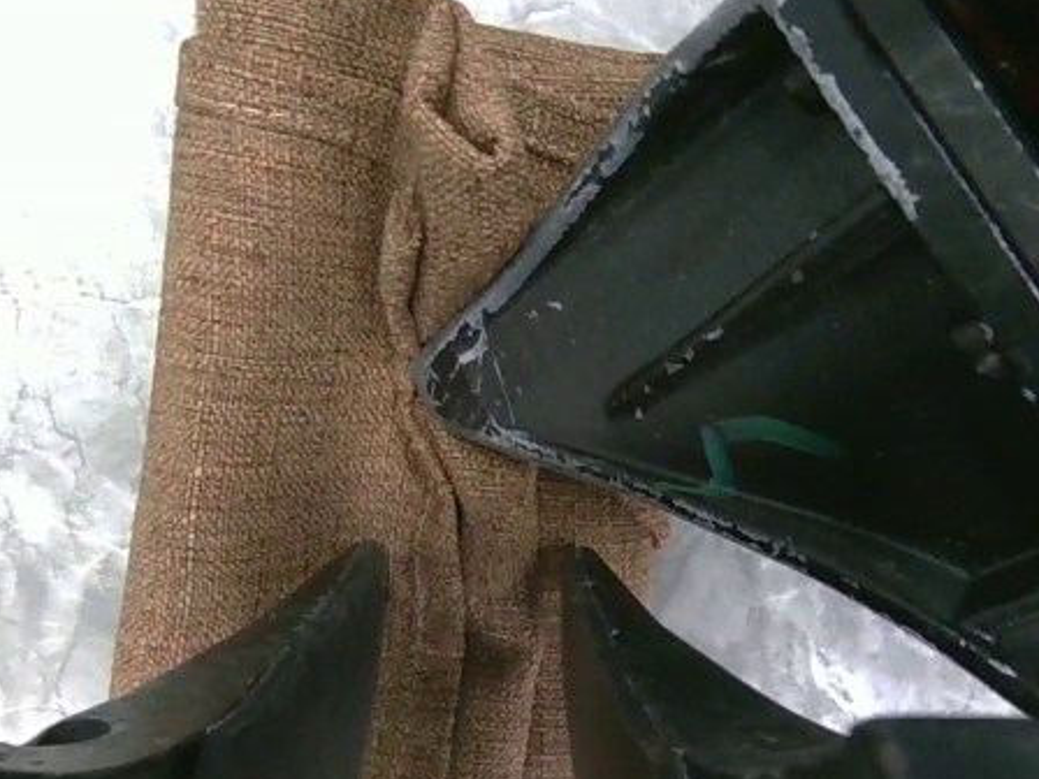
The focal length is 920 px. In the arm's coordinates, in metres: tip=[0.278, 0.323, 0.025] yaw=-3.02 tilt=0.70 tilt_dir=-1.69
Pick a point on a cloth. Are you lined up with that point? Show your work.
Cloth: pixel (372, 144)
Where the gripper would land if lowered vertically: (468, 566)
Gap right in the image ≈ -0.015 m
Gap up in the image ≈ 0.064 m
Image right, in the arm's axes = (cos(yaw), sin(yaw)) = (cos(-3.02), sin(-3.02)) = (-0.993, -0.121)
Image up, in the arm's axes = (-sin(yaw), cos(yaw)) = (0.121, -0.993)
Move = gap right × image right + gap up × image up = -0.015 × (-0.993, -0.121) + 0.064 × (0.121, -0.993) = (0.023, -0.062) m
Target = tip + move = (0.278, 0.323) + (0.023, -0.062) = (0.301, 0.261) m
Length of the move = √(0.023² + (-0.062)²) = 0.066 m
Lined up (within 0.02 m)? 0.066 ≥ 0.02, so no
